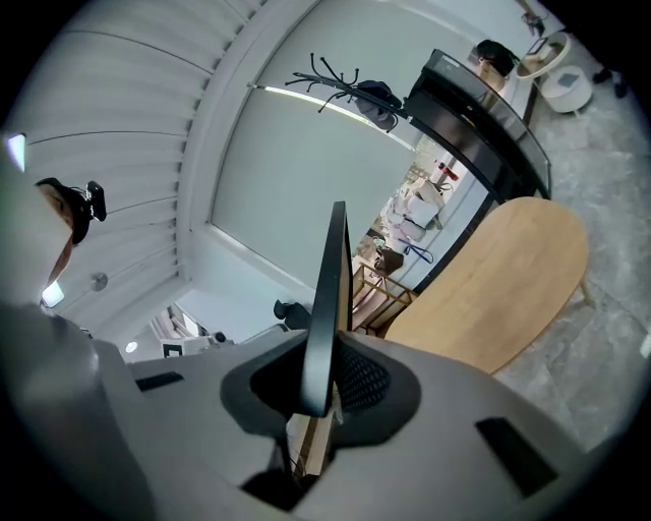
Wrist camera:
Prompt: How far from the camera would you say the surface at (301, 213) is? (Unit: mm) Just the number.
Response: 1486

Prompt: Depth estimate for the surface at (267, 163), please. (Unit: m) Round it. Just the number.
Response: 1.34

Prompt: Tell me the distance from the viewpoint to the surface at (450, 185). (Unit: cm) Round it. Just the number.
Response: 99

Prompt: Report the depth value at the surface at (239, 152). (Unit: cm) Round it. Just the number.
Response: 134

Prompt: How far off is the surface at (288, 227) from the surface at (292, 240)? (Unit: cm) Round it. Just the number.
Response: 15

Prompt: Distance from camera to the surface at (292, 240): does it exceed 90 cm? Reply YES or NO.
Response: YES

